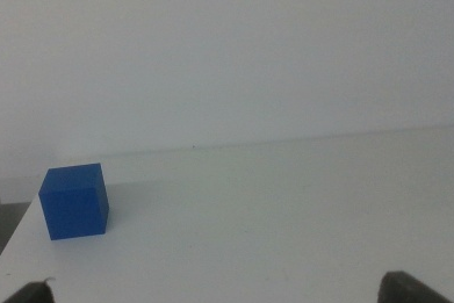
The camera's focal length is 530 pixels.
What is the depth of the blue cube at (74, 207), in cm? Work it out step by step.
True size ≈ 6.8 cm
Edge pixels: (69, 167), (78, 236)
Size in pixels = √((78 − 69)² + (236 − 167)²) = 70 px
Depth = focal length × true size / size in pixels = 530 × 6.8 / 70 = 51.5 cm
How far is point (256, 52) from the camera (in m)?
0.588
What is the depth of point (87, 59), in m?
0.592
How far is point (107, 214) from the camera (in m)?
0.513
